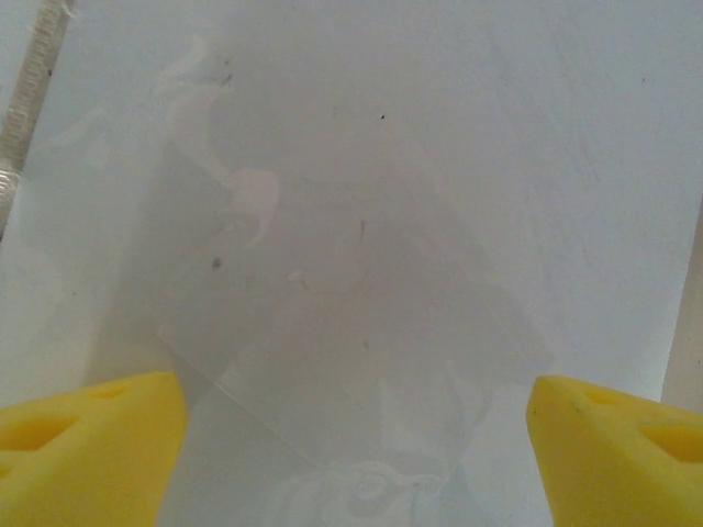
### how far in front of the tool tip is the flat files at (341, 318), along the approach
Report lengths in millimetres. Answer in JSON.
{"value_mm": 17}

